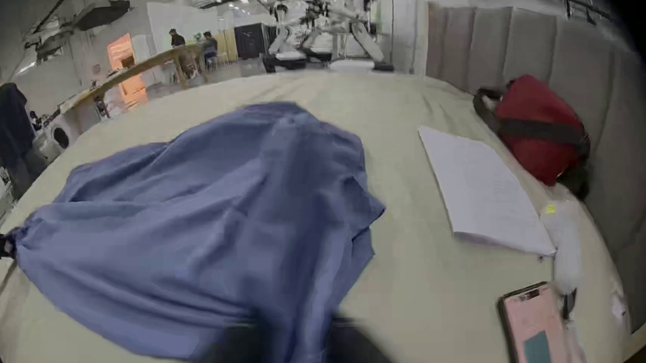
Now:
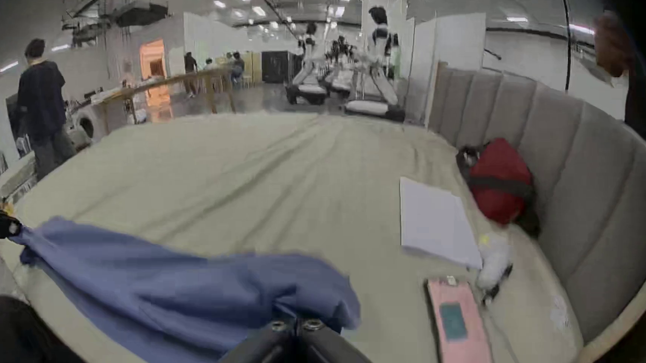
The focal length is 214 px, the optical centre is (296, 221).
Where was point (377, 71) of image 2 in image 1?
[358, 27]
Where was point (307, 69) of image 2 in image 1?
[283, 36]
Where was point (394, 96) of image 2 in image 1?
[380, 52]
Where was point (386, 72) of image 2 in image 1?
[367, 28]
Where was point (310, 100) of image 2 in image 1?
[290, 67]
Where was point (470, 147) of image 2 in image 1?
[487, 89]
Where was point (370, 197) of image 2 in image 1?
[382, 158]
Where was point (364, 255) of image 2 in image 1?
[395, 272]
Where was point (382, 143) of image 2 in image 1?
[379, 90]
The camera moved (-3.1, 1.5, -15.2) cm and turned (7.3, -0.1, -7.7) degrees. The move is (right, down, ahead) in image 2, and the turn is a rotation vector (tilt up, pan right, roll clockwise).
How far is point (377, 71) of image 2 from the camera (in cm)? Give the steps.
Same point in image 1: (358, 27)
Lens distortion: too large to triangulate
Estimated depth ≈ 190.1 cm
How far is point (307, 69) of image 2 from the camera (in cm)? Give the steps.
Same point in image 1: (283, 36)
Lens distortion: too large to triangulate
Estimated depth ≈ 310.6 cm
